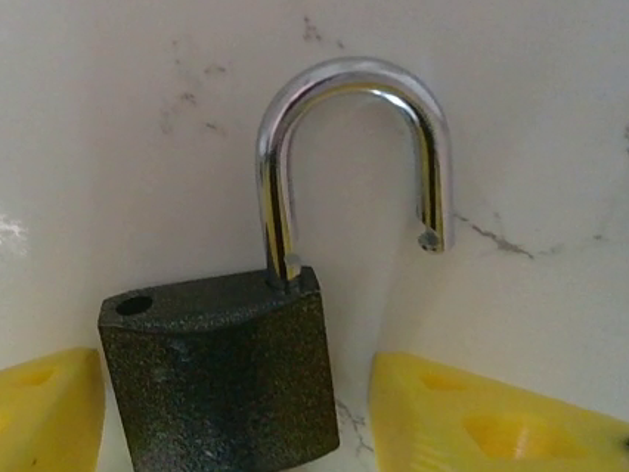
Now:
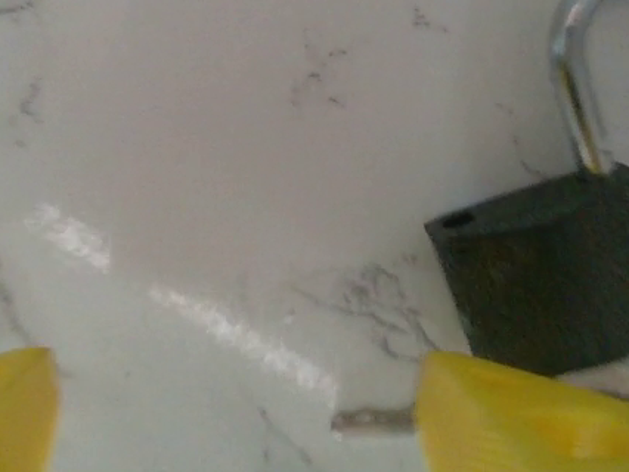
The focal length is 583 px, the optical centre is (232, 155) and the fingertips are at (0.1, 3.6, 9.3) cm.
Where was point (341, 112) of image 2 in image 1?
[222, 141]
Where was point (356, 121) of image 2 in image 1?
[239, 151]
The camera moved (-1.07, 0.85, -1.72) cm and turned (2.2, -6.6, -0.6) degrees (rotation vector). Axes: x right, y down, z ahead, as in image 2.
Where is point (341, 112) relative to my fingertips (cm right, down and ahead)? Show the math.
In image 1: (222, 141)
Lens distortion: small
With the camera's turn undone = (222, 141) rotated by (-2.2, 6.6, 0.6) degrees = (289, 164)
Disparity in x = 289 - 341 = -52 px
Pixels from centre = 289 - 232 = 57 px
Depth = (focal length · move right - pixels from centre · move ahead) / disparity = (583 · (-1.07) - 57 · (-1.72)) / (-52) = (-623.81 - (-98.04)) / (-52) = -525.77 / (-52) = 10.1 cm
Right of the camera = (x - centre x) · depth / focal length = (341 - 232) · 10.1 / 583 = 1.9 cm
Down from the camera = (y - centre y) · depth / focal length = (112 - 155) · 10.1 / 583 = -0.7 cm
Offset = (right, down, depth) - fingertips = (1.9, -0.7, 10.1) - (0.1, 3.6, 9.3) = (1.8, -4.3, 0.8) cm
Between the fingers? no
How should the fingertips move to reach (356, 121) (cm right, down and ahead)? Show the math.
In image 1: (239, 151)
Lens distortion: small
With the camera's turn undone = (239, 151) rotated by (-2.2, 6.6, 0.6) degrees = (307, 174)
Disparity in y = 174 - 121 = 53 px
Pixels from centre = 174 - 155 = 19 px
Depth = (focal length · move down - pixels from centre · move ahead) / disparity = (583 · 0.85 - 19 · (-1.72)) / 53 = (495.55 - (-32.68)) / 53 = 528.23 / 53 = 10.0 cm
Right of the camera = (x - centre x) · depth / focal length = (356 - 232) · 10.0 / 583 = 2.1 cm
Down from the camera = (y - centre y) · depth / focal length = (121 - 155) · 10.0 / 583 = -0.6 cm
Offset = (right, down, depth) - fingertips = (2.1, -0.6, 10.0) - (0.1, 3.6, 9.3) = (2.0, -4.2, 0.7) cm
Between the fingers? no
